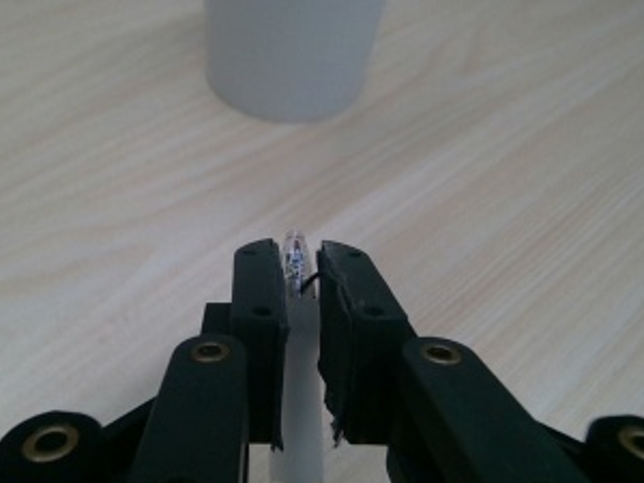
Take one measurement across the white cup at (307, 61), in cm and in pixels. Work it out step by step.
True size ≈ 7.6 cm
Edges: (207, 61), (368, 61)
Apparent size = 368 - 207 = 161 px
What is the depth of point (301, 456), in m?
0.098
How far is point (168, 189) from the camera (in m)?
0.197
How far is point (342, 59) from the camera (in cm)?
20.4
